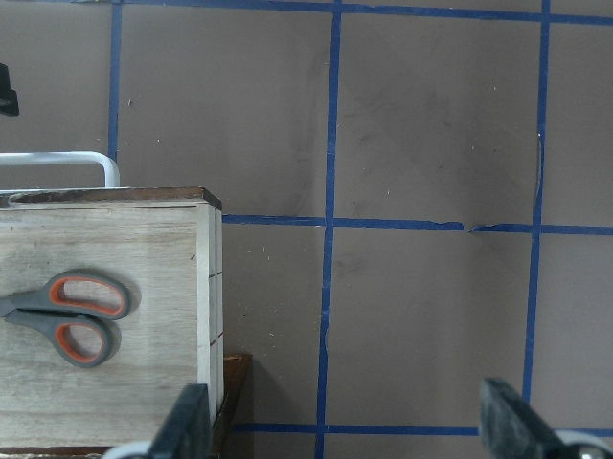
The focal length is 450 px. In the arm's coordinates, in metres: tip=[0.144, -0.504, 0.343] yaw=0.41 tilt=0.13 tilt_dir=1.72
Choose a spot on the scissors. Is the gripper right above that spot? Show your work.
Scissors: at (45, 310)
Going straight down, the gripper lands at: (312, 289)
Gap right in the picture ≈ -0.227 m
Gap up in the picture ≈ 0.003 m
Picture right, in the arm's axes = (cos(yaw), sin(yaw)) = (cos(0.41), sin(0.41)) = (0.917, 0.399)
Picture up, in the arm's axes = (-sin(yaw), cos(yaw)) = (-0.399, 0.917)
Move = gap right · picture right + gap up · picture up = -0.227 · (0.917, 0.399) + 0.003 · (-0.399, 0.917) = (-0.209, -0.088) m
Target = tip + move = (0.144, -0.504) + (-0.209, -0.088) = (-0.065, -0.592) m
Distance to move = √((-0.209)² + (-0.088)²) = 0.227 m
Lined up (within 0.02 m)? 0.227 ≥ 0.02, so no
